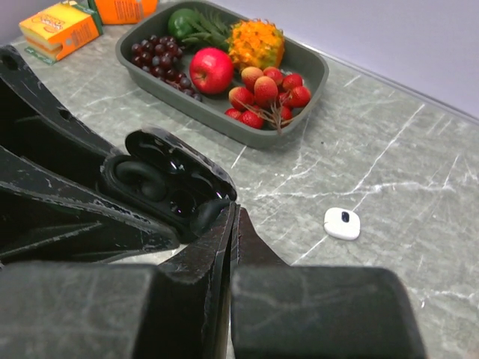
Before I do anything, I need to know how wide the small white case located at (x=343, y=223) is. Approximately 0.055 metres.
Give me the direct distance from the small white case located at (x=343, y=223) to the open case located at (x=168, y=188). Best guess: 0.342 metres.
